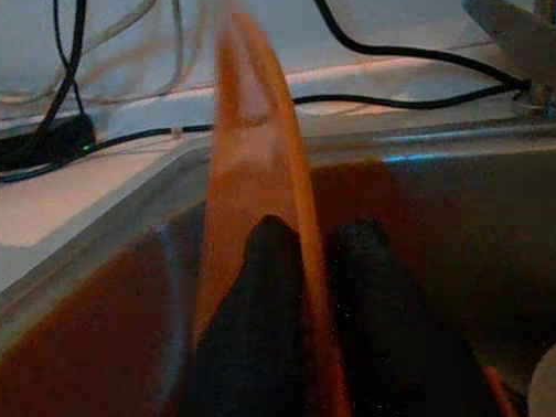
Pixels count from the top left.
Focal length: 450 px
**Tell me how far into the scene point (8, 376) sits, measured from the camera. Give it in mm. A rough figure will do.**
about 186 millimeters

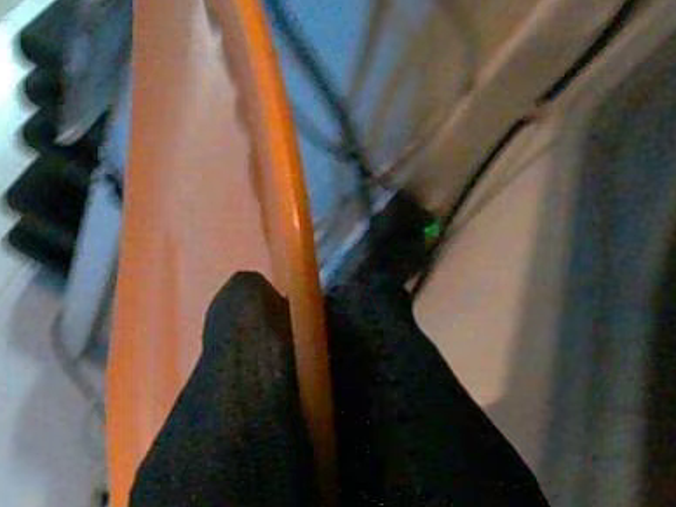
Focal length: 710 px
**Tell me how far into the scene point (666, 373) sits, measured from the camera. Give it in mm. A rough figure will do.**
about 226 millimeters

